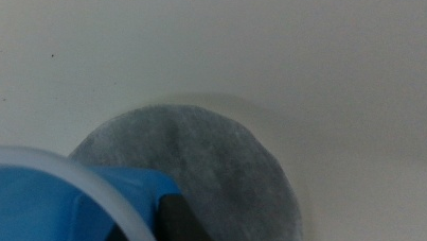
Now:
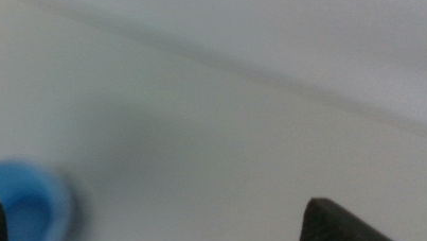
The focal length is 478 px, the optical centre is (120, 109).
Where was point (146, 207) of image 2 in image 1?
[402, 163]
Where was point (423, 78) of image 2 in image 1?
out of view
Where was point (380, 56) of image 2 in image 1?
out of view
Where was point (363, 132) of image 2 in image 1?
out of view
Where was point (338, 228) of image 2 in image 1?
on the gripper
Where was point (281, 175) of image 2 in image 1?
out of view
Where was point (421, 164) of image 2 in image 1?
out of view
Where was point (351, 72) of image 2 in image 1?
out of view
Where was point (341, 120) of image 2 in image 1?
out of view
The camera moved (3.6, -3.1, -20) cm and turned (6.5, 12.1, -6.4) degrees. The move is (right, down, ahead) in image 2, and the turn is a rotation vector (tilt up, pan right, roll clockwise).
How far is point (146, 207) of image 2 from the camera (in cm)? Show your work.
In image 1: (402, 163)
Lens distortion: small
Without the rotation = (402, 163) rotated by (-6.5, -12.1, 6.4) degrees = (274, 235)
Parallax in x = 274 - 146 = 128 px
Pixels from centre = 274 - 120 = 154 px
Depth = (focal length * move right - pixels from centre * move ahead) / parallax = (478 * 3.6 - 154 * (-20)) / 128 = (1720.8 - (-3080)) / 128 = 4800.8 / 128 = 37.5 cm
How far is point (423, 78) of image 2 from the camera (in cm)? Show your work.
In image 1: out of view, so can't triangulate
Estimated depth ~ 35.1 cm
